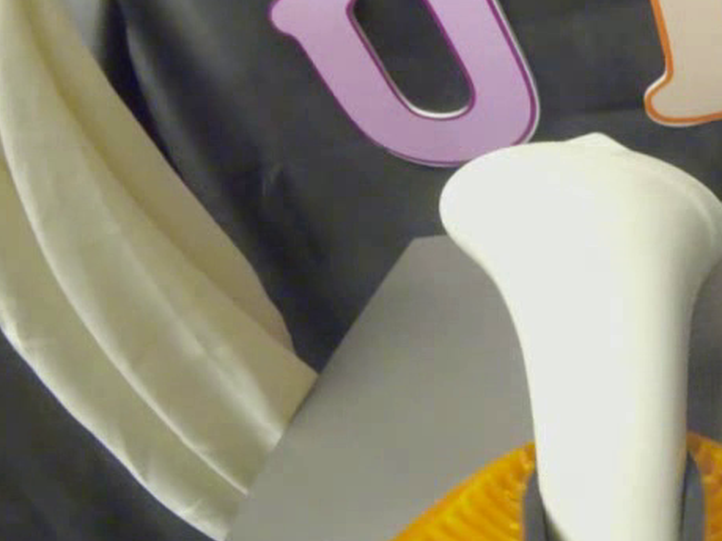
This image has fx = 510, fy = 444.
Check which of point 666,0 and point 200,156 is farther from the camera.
point 200,156
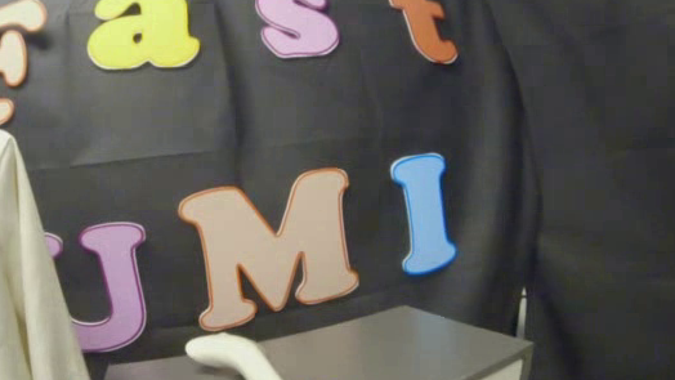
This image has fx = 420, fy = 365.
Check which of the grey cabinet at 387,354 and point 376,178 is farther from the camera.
point 376,178
